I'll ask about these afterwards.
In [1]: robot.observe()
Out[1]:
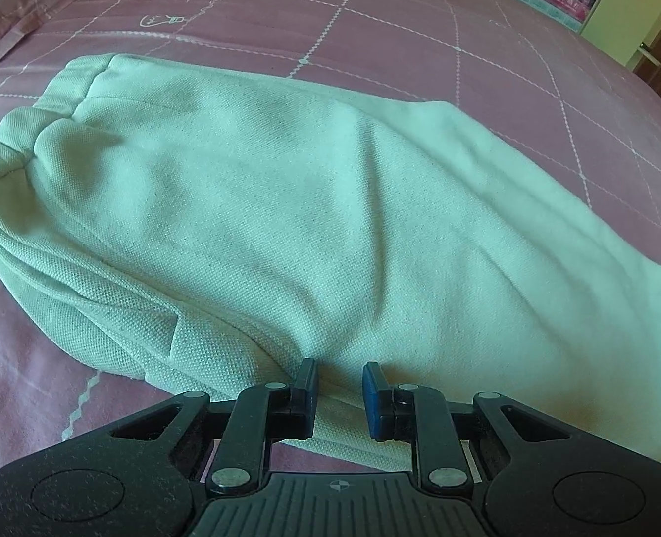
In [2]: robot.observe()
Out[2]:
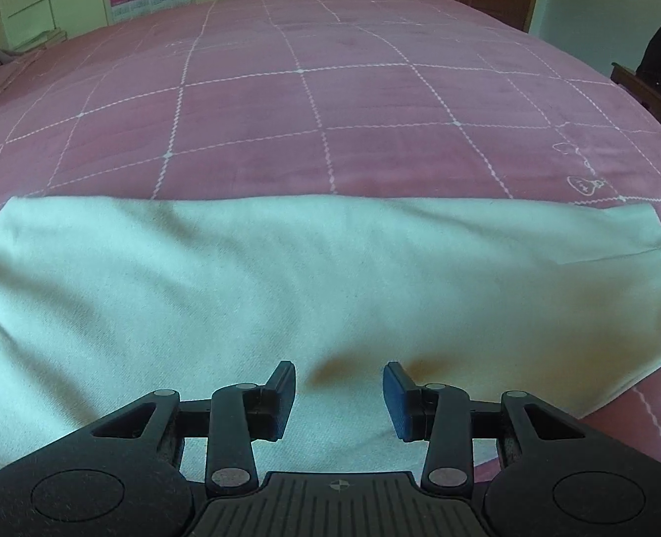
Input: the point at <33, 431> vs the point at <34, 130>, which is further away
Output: The point at <34, 130>, it's more distant.
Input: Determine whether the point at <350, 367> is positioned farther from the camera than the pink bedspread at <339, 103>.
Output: no
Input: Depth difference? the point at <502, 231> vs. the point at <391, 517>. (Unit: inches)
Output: I'd say 7.9 inches.
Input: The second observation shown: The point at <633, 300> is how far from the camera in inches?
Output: 8.2 inches or so.
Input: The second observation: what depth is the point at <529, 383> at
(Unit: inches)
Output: Estimated at 6.9 inches.
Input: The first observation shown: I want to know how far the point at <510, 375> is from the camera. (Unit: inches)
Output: Somewhere near 6.8 inches.
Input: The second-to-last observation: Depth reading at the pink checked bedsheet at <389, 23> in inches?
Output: I'd estimate 15.1 inches.
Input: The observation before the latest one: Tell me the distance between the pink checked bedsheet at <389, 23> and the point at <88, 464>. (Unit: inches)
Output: Just about 19.2 inches.
